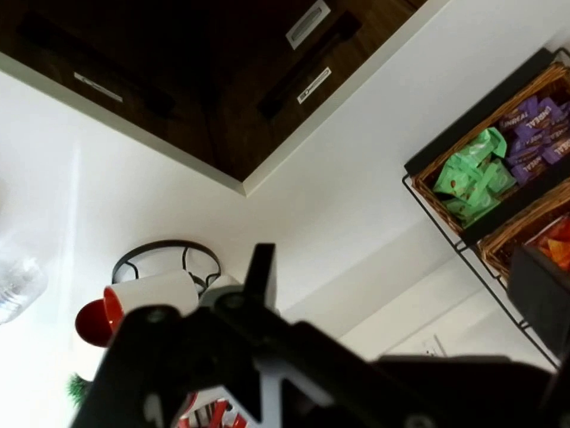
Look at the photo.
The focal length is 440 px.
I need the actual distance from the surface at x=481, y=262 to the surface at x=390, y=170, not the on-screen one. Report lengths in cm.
22.0 cm
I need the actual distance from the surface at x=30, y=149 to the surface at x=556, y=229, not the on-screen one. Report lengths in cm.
78.5 cm
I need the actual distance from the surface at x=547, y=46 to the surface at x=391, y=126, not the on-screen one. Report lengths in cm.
27.9 cm
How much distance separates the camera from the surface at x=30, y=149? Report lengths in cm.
56.7 cm
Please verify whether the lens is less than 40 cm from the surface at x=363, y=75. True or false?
False
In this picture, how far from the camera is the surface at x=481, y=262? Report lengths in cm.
70.2 cm
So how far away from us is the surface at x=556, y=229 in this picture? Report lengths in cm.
69.7 cm
